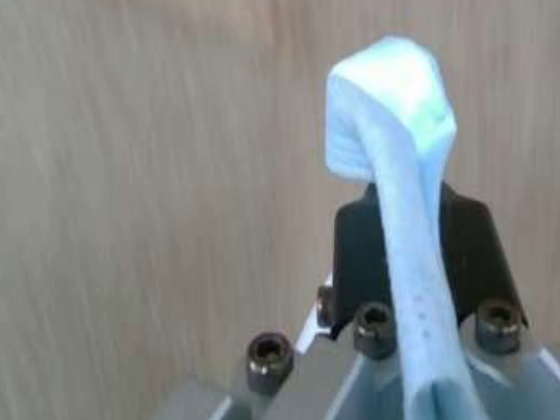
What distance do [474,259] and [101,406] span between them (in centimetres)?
21.7

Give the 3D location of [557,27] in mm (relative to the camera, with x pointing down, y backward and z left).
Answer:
(-74, -262, -149)

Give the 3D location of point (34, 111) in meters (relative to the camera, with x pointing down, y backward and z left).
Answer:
(-0.041, -0.307, 0.132)

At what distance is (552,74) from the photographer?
0.849 ft

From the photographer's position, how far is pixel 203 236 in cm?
27.8

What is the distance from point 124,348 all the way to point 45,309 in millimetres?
45

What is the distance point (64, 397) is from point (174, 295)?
0.064 meters

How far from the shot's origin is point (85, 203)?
0.960 ft

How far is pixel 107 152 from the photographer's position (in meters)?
0.295

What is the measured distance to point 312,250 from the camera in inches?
10.52

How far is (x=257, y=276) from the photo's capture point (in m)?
0.270

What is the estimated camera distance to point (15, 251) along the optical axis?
29.5cm

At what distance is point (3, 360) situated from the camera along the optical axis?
286 mm

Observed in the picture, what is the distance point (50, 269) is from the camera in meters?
0.290

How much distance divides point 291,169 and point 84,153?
0.112 metres

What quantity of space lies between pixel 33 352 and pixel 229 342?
0.100m

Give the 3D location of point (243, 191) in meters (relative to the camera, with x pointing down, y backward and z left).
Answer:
(-0.007, -0.278, 0.018)

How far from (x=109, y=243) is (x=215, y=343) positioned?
69 millimetres
